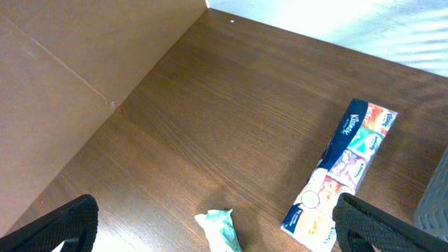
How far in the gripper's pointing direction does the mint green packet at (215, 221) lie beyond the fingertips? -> about 0.198 meters
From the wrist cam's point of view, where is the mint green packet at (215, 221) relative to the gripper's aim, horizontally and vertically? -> 0.015 meters left, 0.235 meters down
